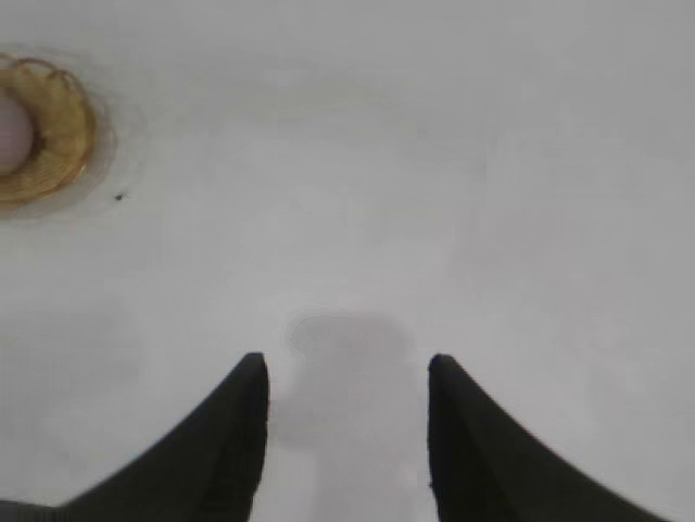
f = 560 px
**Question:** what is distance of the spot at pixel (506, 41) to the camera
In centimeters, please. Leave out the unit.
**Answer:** 47

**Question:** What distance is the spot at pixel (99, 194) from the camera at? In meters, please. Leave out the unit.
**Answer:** 0.43

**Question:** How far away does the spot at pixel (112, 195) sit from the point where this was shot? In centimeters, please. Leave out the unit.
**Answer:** 43

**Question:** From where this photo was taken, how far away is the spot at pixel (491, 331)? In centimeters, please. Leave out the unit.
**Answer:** 42

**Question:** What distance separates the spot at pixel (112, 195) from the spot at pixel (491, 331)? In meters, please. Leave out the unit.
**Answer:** 0.31

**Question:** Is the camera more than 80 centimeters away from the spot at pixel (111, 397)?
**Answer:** no

